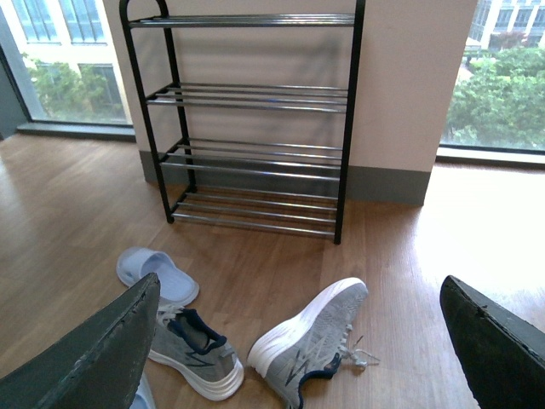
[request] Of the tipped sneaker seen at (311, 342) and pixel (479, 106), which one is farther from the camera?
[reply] pixel (479, 106)
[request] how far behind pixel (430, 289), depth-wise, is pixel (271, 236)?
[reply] 16 cm
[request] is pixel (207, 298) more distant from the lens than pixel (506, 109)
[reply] no
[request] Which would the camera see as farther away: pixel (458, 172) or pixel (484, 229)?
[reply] pixel (458, 172)
